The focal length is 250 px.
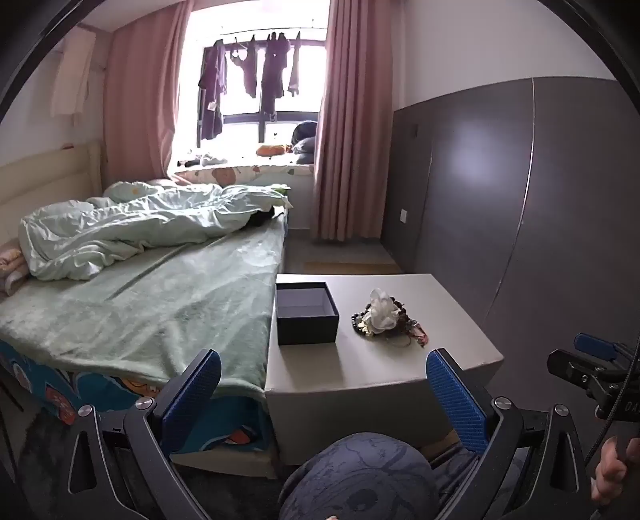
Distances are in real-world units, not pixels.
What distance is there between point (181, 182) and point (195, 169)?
0.637 feet

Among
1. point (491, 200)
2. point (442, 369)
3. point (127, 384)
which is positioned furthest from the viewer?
point (491, 200)

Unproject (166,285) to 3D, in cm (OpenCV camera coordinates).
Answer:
(-39.9, 1.9, 54.2)

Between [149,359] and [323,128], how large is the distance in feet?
5.843

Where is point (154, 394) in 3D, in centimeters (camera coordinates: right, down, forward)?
(-27.0, 18.8, 29.7)

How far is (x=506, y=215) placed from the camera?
2.288 feet

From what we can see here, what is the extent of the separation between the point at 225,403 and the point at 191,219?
0.711m

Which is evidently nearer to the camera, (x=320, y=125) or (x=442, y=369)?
(x=442, y=369)

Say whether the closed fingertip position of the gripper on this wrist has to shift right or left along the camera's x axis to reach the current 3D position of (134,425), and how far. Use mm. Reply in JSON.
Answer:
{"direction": "left", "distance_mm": 58}

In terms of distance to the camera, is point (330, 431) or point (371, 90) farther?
point (371, 90)

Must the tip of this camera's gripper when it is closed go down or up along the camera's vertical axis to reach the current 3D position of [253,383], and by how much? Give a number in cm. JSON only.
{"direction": "down", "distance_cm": 12.4}

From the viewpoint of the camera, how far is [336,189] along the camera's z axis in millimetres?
1798

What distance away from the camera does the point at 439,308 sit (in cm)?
52.7

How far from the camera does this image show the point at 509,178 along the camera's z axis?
2.133ft

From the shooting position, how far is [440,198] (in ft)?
3.803

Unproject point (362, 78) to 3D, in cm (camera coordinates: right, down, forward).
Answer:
(30.2, -149.2, 137.1)

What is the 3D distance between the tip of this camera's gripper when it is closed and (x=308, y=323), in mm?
270

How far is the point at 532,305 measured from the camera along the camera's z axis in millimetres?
581

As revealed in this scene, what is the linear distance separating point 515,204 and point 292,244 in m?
1.668

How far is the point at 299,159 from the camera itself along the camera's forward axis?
188.3cm

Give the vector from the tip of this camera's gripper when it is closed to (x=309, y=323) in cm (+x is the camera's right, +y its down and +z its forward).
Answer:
(-2.0, 4.0, 26.6)

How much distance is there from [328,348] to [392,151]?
1.838 meters

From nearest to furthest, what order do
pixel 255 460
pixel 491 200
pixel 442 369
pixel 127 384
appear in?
pixel 442 369 < pixel 127 384 < pixel 255 460 < pixel 491 200

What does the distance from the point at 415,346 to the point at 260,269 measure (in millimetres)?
446

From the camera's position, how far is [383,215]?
2003 millimetres

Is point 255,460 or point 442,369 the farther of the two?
point 255,460

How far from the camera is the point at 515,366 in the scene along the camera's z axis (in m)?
0.626
